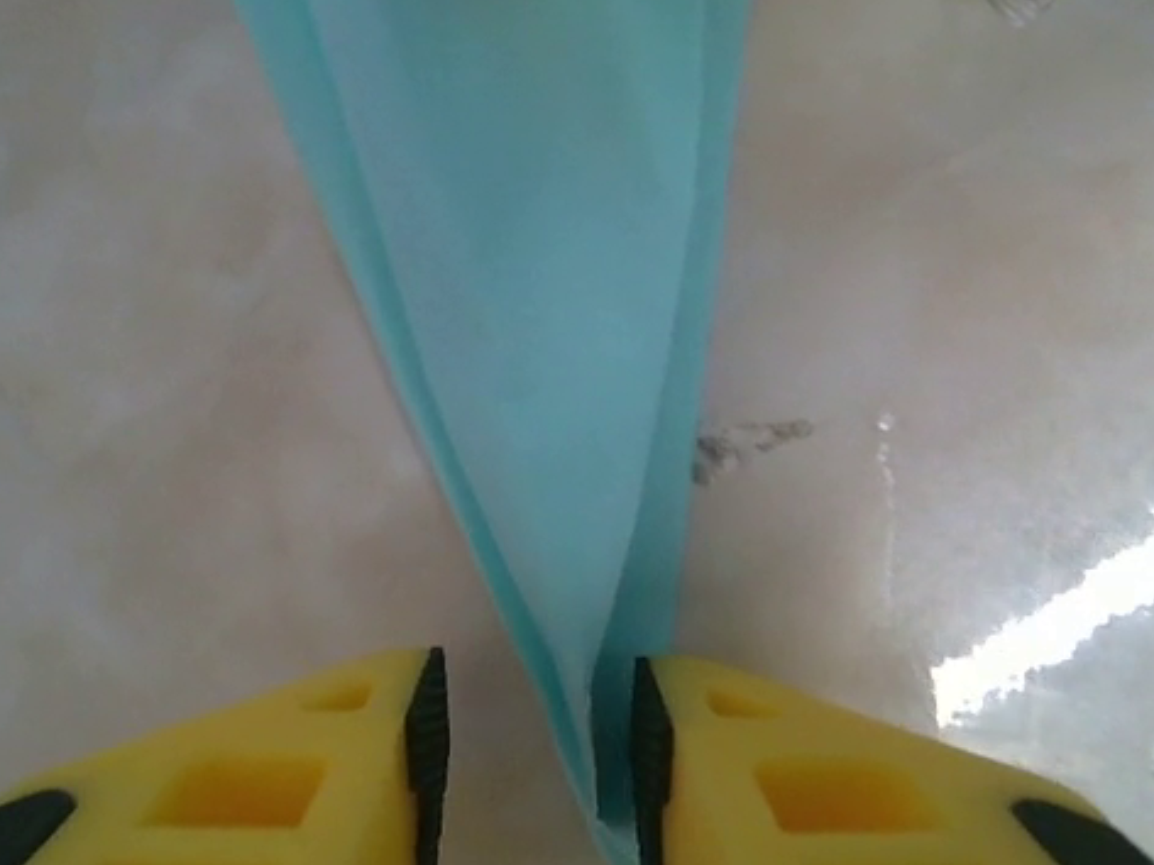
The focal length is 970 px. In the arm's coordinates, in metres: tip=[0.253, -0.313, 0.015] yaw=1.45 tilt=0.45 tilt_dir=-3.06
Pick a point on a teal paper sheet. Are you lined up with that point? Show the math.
Teal paper sheet: pixel (502, 45)
Where the gripper would land: (542, 684)
Gap right in the picture ≈ -0.004 m
Gap up in the picture ≈ 0.064 m
Picture right, in the arm's axes = (cos(yaw), sin(yaw)) = (cos(1.45), sin(1.45)) = (0.121, 0.993)
Picture up, in the arm's axes = (-sin(yaw), cos(yaw)) = (-0.993, 0.121)
Move = gap right × picture right + gap up × picture up = -0.004 × (0.121, 0.993) + 0.064 × (-0.993, 0.121) = (-0.064, 0.004) m
Target = tip + move = (0.253, -0.313) + (-0.064, 0.004) = (0.189, -0.309) m
Length of the move = √((-0.064)² + 0.004²) = 0.064 m
Lined up (within 0.02 m)? 0.064 ≥ 0.02, so no
